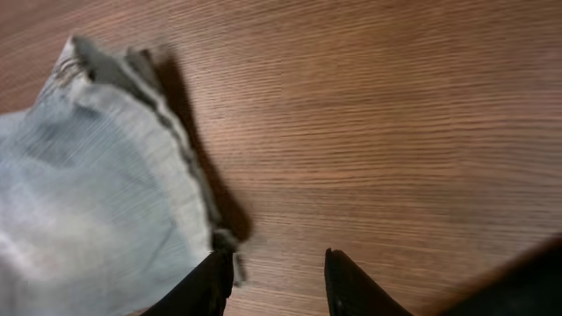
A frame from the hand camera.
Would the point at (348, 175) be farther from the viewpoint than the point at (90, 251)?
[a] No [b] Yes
a
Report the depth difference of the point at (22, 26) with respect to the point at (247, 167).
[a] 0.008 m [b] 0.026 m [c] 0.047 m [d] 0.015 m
c
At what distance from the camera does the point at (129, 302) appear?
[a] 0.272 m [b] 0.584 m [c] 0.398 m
a
